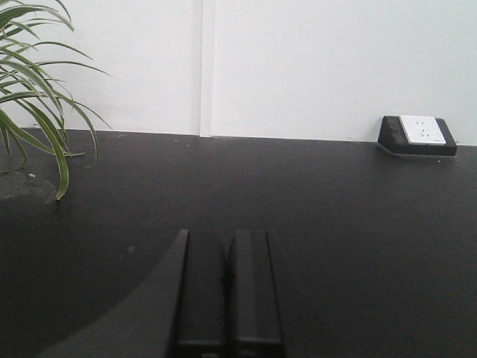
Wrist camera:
Prompt: To pick up the wall socket at pixel (x=421, y=130), how wide is it across in millimeters?
Response: 86 millimetres

Prompt: What's the depth of the wall socket at pixel (x=421, y=130) in this frame in millimeters?
Response: 858 millimetres

